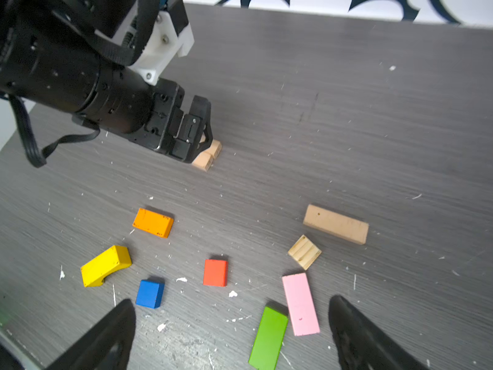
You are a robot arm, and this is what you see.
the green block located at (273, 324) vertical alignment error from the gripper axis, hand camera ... 15.6 cm down.
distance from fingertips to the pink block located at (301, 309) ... 18.9 cm.
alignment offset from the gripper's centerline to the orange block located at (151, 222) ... 12.0 cm to the left, then 10.1 cm down.
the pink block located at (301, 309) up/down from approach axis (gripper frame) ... 14.2 cm down.
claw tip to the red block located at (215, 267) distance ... 18.9 cm.
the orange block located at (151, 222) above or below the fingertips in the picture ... Above.
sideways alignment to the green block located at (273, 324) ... 4.9 cm to the right.
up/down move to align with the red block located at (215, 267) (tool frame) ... 12.7 cm down.
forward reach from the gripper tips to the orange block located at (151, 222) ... 19.7 cm.
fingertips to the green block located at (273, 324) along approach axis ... 8.6 cm.
